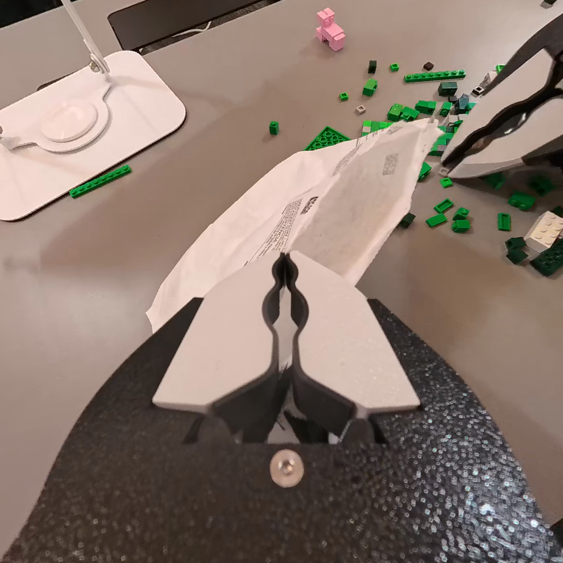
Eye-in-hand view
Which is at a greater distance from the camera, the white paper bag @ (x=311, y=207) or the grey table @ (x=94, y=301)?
grey table
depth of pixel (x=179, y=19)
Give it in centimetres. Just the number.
37.2
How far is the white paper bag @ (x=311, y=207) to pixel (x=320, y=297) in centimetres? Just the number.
5.7
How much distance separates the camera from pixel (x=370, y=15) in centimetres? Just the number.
34.5
